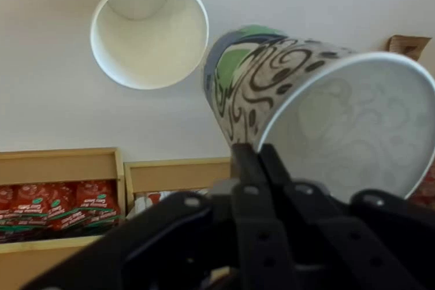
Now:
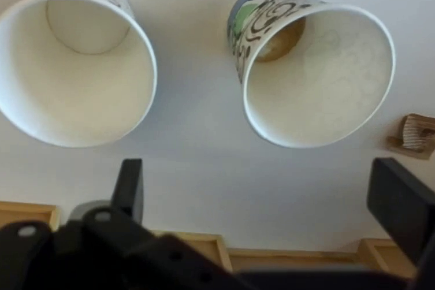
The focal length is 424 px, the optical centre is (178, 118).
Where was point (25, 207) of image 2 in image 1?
[95, 150]
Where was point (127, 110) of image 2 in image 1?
[185, 58]
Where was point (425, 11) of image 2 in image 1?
out of view
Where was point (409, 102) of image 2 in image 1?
[393, 26]
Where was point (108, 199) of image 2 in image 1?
[158, 136]
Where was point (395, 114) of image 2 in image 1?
[382, 37]
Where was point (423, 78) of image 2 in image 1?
[403, 6]
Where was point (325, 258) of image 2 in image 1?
hidden
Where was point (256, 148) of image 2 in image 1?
hidden
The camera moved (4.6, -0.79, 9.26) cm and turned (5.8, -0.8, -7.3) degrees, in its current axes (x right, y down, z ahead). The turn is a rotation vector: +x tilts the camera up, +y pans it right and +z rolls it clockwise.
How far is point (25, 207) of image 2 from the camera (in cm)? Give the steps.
In image 1: (95, 150)
Lens distortion: small
With the camera's turn undone = (95, 150) rotated by (-5.8, 0.8, 7.3) degrees = (94, 183)
Disparity in x = 94 - 25 = 69 px
Pixels from centre = 94 - 178 = -84 px
Depth = (focal length * move right - pixels from centre * move ahead) / disparity = (424 * 4.6 - (-84) * 9.26) / 69 = (1950.4 - (-777.84)) / 69 = 2728.24 / 69 = 39.5 cm
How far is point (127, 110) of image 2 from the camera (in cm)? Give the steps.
In image 1: (185, 58)
Lens distortion: small
With the camera's turn undone = (185, 58) rotated by (-5.8, 0.8, 7.3) degrees = (196, 103)
Disparity in x = 196 - 127 = 69 px
Pixels from centre = 196 - 178 = 18 px
Depth = (focal length * move right - pixels from centre * move ahead) / disparity = (424 * 4.6 - 18 * 9.26) / 69 = (1950.4 - 166.68) / 69 = 1783.72 / 69 = 25.9 cm
